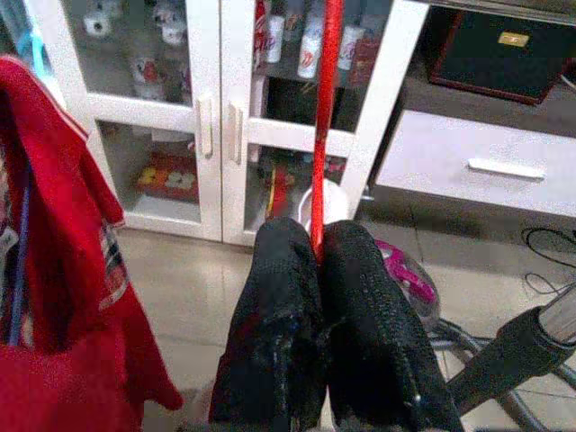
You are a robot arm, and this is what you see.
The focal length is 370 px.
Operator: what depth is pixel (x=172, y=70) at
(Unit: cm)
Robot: 76.6 centimetres.
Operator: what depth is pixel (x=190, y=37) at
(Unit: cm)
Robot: 66.2 centimetres.
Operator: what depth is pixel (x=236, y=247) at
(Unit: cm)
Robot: 102.5 centimetres.
